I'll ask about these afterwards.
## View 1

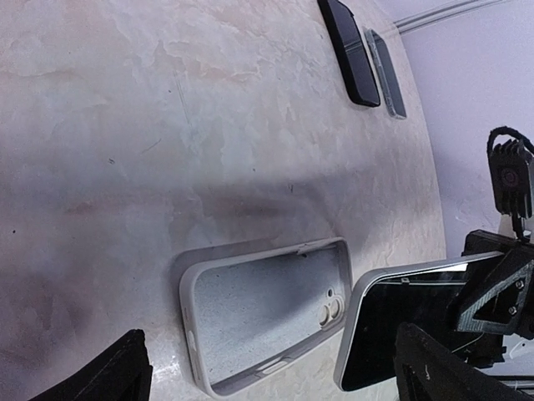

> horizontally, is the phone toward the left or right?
Right.
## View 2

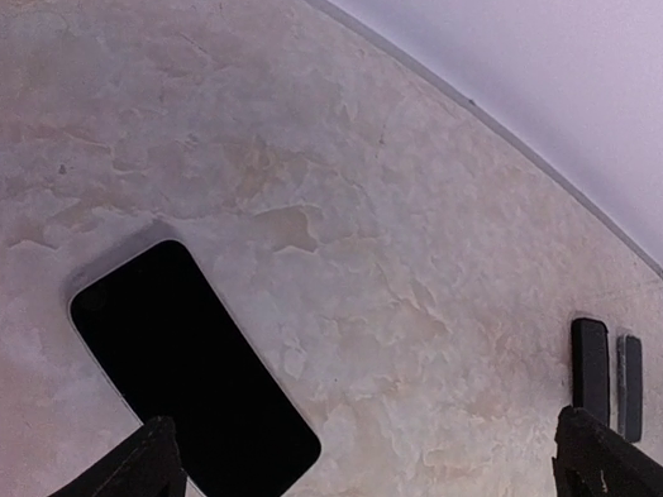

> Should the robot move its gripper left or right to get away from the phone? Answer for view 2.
Right.
